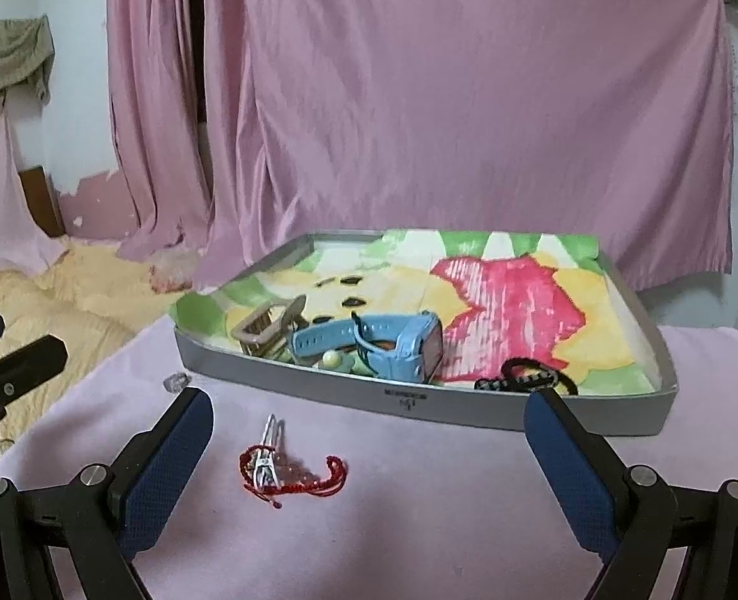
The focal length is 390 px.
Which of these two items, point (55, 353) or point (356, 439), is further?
point (356, 439)

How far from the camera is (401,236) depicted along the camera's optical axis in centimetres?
44.0

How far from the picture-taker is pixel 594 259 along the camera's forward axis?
36.9 centimetres

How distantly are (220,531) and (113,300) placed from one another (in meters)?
1.292

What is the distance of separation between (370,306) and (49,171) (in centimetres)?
259.5

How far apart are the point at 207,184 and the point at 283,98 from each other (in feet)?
1.926

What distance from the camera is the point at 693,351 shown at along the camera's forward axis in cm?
24.5

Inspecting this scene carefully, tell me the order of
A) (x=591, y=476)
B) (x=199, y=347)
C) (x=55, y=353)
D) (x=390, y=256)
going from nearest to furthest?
(x=591, y=476) → (x=55, y=353) → (x=199, y=347) → (x=390, y=256)

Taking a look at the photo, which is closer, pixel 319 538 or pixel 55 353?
pixel 55 353

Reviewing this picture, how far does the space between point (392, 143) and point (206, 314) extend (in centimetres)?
80.3

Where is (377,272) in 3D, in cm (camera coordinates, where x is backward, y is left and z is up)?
(-41.9, -1.0, 2.9)

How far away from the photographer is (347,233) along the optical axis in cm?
46.5

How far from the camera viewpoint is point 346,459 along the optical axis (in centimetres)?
20.5

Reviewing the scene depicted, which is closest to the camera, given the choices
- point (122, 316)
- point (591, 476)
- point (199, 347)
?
point (591, 476)

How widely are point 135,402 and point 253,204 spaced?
813 millimetres

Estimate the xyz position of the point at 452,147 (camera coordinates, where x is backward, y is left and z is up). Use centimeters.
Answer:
(-93.8, -21.4, 38.8)

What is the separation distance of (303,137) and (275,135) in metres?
0.080

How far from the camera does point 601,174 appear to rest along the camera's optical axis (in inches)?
33.44

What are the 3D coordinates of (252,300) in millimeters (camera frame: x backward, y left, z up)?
(-363, 111, -1)

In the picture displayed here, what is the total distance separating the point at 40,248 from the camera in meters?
1.599

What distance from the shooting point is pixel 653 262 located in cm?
88.3

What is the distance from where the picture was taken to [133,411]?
9.41 inches

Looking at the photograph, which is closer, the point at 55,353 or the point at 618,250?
the point at 55,353
